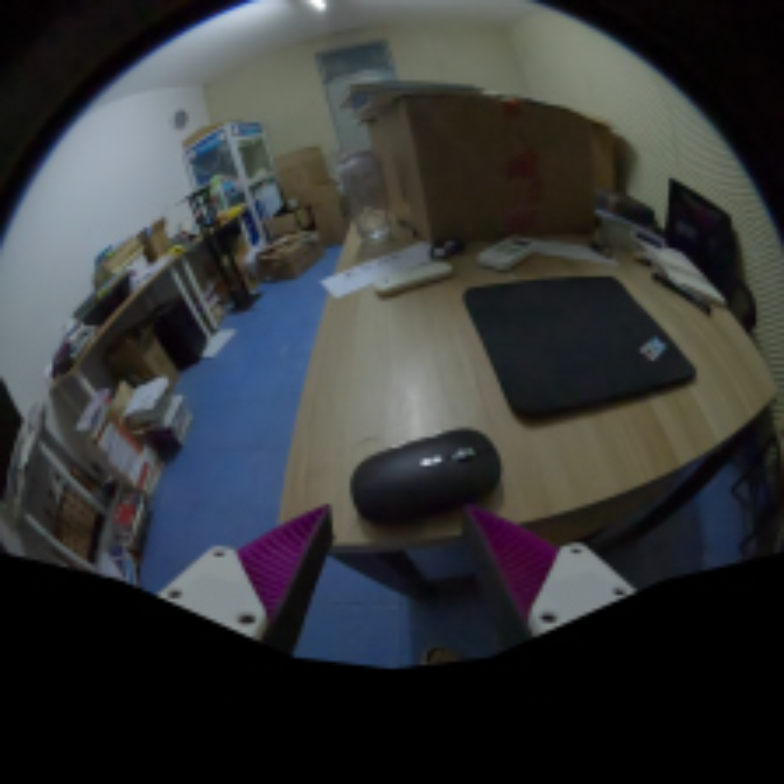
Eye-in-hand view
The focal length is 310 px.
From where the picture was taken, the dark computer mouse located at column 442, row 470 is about 19.0 centimeters away.
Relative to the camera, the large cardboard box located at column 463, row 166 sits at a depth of 40.8 centimeters.
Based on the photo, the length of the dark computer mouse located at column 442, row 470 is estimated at 10.1 centimeters.
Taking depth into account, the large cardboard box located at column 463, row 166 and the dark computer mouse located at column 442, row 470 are 49.5 centimeters apart.
